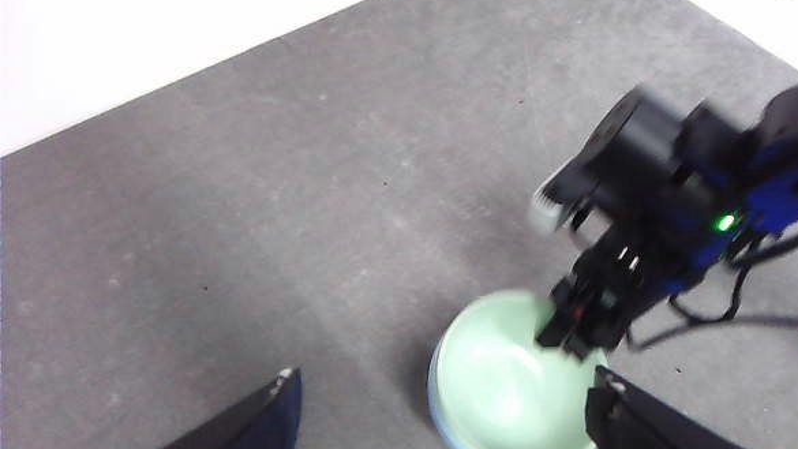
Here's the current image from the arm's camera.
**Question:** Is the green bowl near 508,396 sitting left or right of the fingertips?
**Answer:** Confirmed: right.

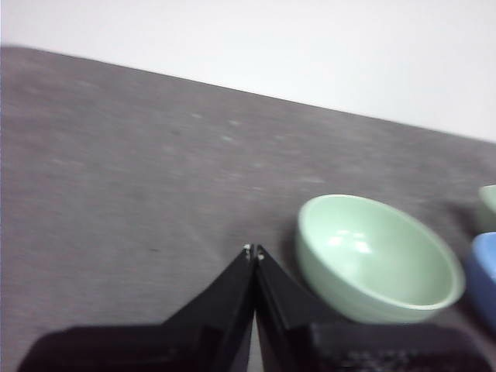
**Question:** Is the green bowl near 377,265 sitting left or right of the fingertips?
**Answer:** Confirmed: right.

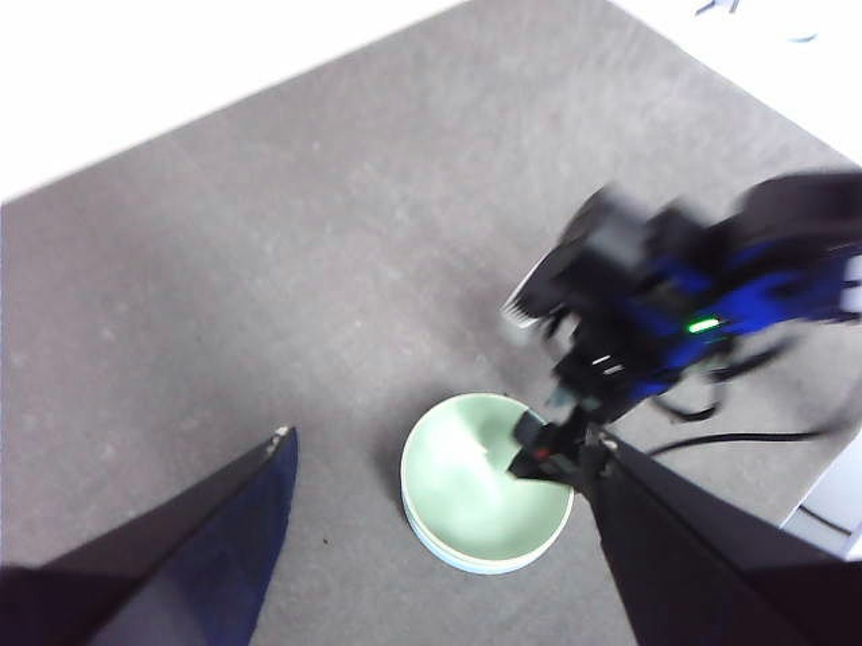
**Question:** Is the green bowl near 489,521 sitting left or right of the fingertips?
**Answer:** Confirmed: right.

